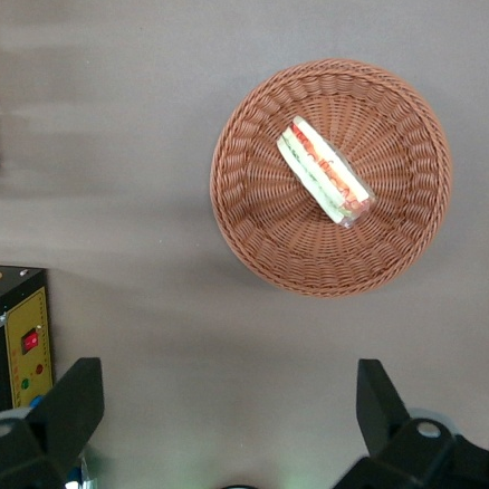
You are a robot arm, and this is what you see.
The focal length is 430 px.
> In a list sorted by decreasing x-coordinate, would an object exactly at the image centre come after or before the sandwich?
[A] before
[B] after
B
> Which of the sandwich or the round reddish-brown wicker basket near x=240, y=210 would leave less free room in a box after being packed?
[A] the round reddish-brown wicker basket
[B] the sandwich
A
> Could the robot's hand less easily wrap fully around the round reddish-brown wicker basket near x=240, y=210 than around the sandwich?
[A] no
[B] yes
B
